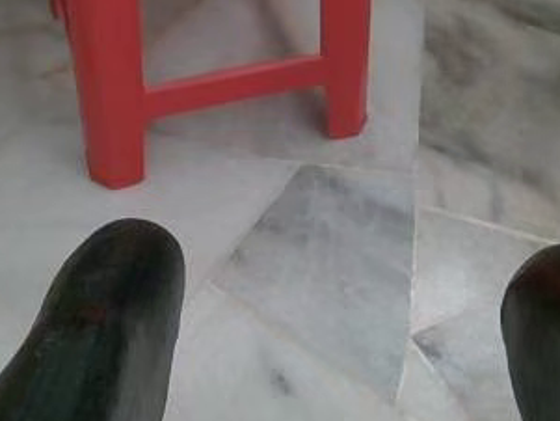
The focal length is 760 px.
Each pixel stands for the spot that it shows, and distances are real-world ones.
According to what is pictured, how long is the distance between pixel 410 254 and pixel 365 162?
0.442 feet

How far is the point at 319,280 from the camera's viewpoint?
836 mm

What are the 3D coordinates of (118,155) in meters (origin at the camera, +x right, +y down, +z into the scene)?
(-0.181, -0.060, 0.851)

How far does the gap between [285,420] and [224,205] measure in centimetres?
26.3

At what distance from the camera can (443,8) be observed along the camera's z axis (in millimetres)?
1087

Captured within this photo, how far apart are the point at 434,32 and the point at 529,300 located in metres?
1.010

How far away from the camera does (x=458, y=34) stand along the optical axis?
1.057 metres

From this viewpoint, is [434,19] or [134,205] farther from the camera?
[434,19]

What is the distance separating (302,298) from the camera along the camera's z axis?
2.700ft

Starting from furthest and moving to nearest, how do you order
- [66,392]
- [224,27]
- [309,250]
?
[224,27]
[309,250]
[66,392]

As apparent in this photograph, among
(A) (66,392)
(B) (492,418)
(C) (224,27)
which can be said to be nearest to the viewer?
(A) (66,392)

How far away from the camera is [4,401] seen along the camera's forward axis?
6.4 cm

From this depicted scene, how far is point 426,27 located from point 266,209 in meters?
0.379

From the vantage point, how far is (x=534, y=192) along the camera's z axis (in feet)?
3.001

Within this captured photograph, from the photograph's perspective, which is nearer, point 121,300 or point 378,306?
point 121,300

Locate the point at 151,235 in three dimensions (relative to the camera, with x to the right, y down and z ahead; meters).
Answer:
(-0.017, 0.003, 0.102)

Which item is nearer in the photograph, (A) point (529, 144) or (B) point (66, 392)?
(B) point (66, 392)

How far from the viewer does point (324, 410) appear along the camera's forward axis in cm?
75.5

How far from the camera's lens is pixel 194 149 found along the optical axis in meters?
0.928

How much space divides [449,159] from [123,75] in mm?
408

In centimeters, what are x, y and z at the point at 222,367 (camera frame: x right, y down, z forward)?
(-6.0, 16.3, 77.6)

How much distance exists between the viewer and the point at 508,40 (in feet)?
3.466

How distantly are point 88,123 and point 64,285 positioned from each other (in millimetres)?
774
